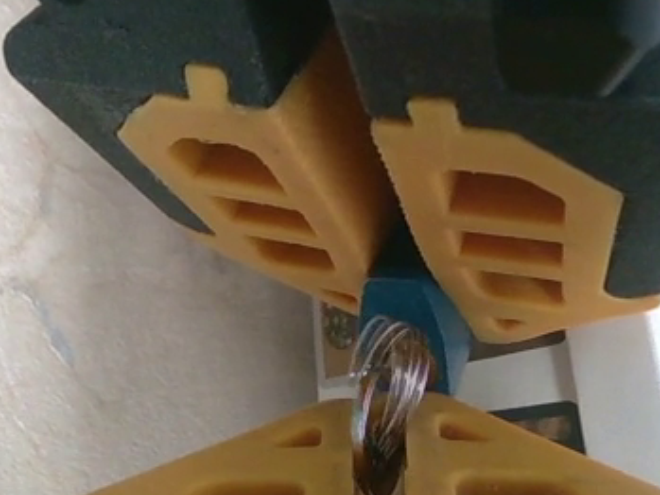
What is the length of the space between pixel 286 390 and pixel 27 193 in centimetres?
7.3

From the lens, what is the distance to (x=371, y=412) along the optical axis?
0.084 m

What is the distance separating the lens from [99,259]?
0.541 ft

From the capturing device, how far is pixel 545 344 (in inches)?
4.55

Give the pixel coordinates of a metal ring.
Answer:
[388,399]

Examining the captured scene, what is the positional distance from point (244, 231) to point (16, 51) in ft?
0.106

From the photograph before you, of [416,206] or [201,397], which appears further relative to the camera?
[201,397]

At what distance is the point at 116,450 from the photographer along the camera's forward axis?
6.20 inches

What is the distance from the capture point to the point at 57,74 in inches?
2.47

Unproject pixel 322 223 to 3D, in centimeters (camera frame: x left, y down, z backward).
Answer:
(0.1, -0.3, -7.8)

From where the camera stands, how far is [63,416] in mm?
154

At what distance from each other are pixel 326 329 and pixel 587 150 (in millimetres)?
124

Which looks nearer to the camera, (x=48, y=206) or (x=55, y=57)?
(x=55, y=57)

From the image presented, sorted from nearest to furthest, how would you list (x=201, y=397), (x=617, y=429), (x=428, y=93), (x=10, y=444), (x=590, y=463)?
(x=428, y=93), (x=590, y=463), (x=617, y=429), (x=10, y=444), (x=201, y=397)

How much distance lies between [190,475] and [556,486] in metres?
0.036

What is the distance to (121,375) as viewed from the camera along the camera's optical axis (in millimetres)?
162

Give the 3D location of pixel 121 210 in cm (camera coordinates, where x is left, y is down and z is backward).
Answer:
(4.6, -0.9, -17.0)

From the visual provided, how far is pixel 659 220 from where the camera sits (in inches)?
2.32
